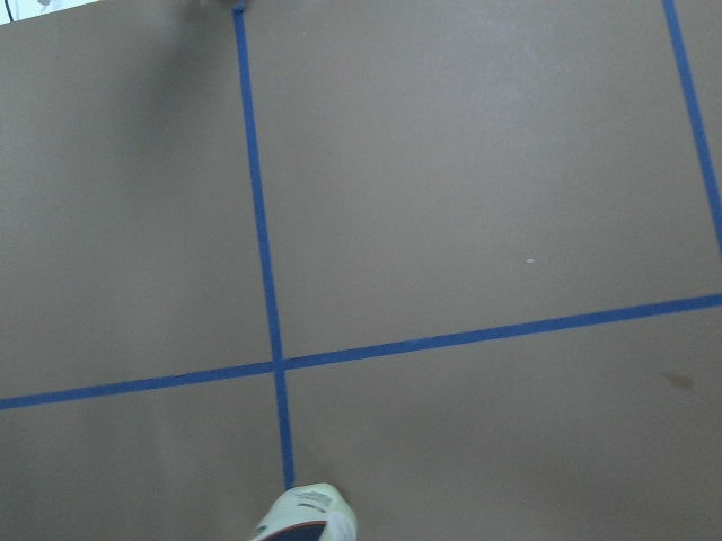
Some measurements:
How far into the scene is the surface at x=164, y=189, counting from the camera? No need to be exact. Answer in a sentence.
It's 0.51 m away.

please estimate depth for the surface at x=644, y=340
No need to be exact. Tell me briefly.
Depth: 0.44 m.

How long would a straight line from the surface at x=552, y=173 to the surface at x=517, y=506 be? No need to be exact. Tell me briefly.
Roughly 0.29 m.

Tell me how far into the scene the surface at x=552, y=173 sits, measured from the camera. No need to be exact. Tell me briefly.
Depth: 0.47 m.

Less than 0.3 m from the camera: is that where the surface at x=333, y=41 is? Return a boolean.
false

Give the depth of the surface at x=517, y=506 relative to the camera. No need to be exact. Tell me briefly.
Close to 0.43 m.

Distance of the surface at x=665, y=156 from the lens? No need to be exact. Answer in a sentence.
I'd say 0.46 m.

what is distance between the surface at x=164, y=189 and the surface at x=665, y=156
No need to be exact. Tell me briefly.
About 0.46 m.

